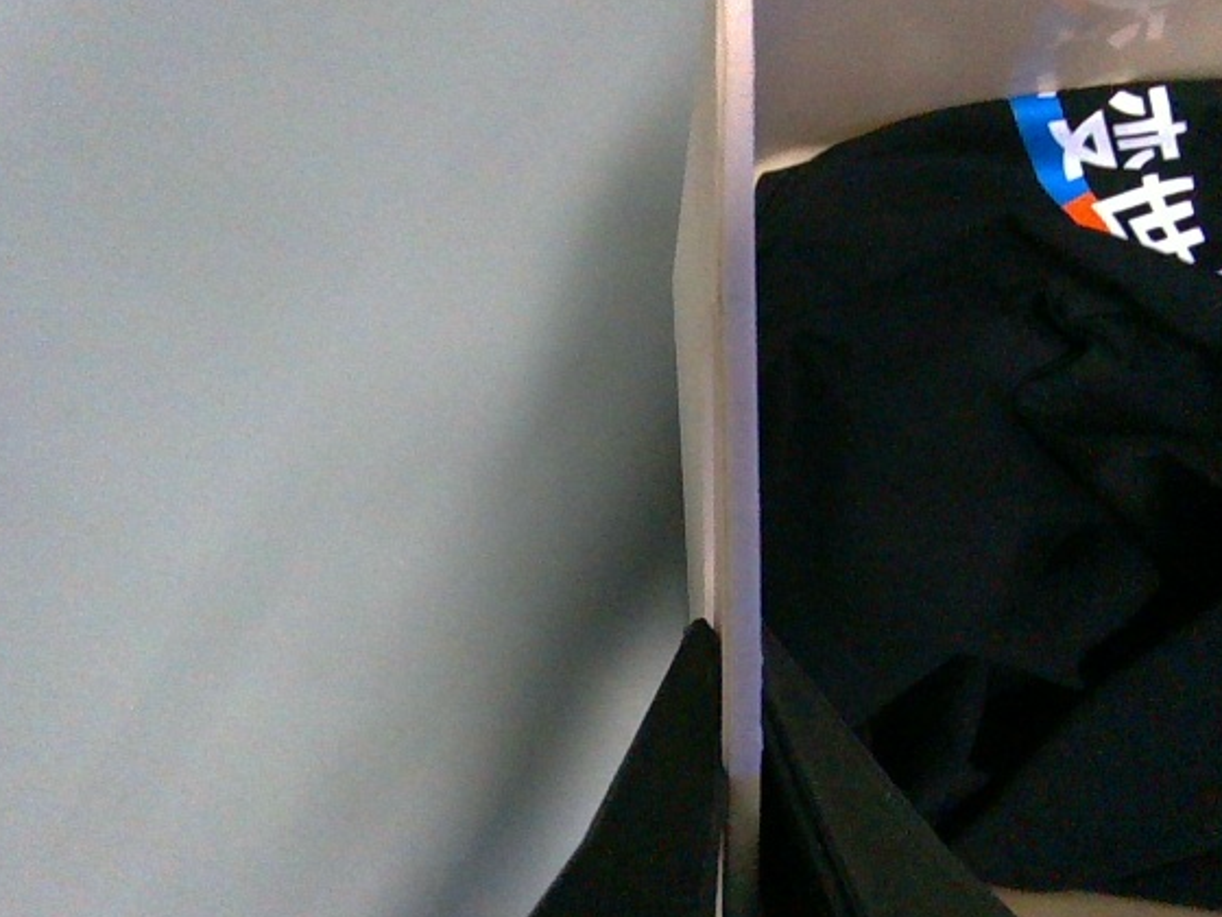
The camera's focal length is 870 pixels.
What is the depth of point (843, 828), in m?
0.067
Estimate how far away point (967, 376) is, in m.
0.275
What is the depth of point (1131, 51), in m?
0.242
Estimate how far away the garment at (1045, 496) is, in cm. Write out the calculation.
True span ≈ 23.9 cm
Edge pixels: (1045, 94), (1045, 885)
Apparent span = 885 - 94 = 791 px
Depth = focal length × true span / apparent span = 870 × 23.9 / 791 = 26.3 cm
